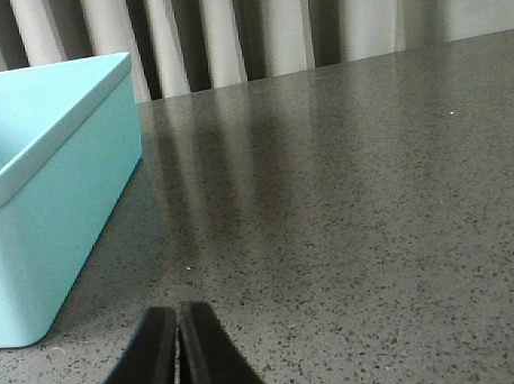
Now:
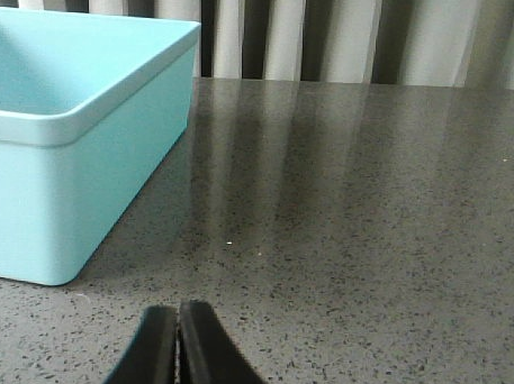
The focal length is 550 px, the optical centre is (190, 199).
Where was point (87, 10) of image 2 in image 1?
[25, 61]
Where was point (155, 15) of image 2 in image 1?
[92, 51]
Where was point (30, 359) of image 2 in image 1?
out of view
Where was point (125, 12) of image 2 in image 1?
[62, 55]
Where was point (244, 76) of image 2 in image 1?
[193, 90]
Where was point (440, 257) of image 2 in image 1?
[399, 225]
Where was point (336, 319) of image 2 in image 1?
[306, 311]
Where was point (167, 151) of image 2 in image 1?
[125, 182]
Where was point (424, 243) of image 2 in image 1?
[383, 214]
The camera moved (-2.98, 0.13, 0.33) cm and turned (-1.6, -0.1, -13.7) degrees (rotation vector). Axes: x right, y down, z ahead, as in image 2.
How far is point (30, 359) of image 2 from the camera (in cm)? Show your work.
In image 1: out of view, so can't triangulate
Estimated depth ≈ 25.9 cm
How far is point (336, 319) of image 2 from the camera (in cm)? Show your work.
In image 1: (306, 311)
Lens distortion: small
Corrected for the turn = (306, 311) rotated by (1.6, 0.1, 13.7) degrees = (278, 319)
Parallax in x = 278 - 336 = -58 px
Pixels from centre = 278 - 190 = 88 px
Depth = (focal length * move right - pixels from centre * move ahead) / parallax = (550 * (-2.98) - 88 * 0.33) / (-58) = (-1639 - 29.04) / (-58) = -1668.04 / (-58) = 28.8 cm
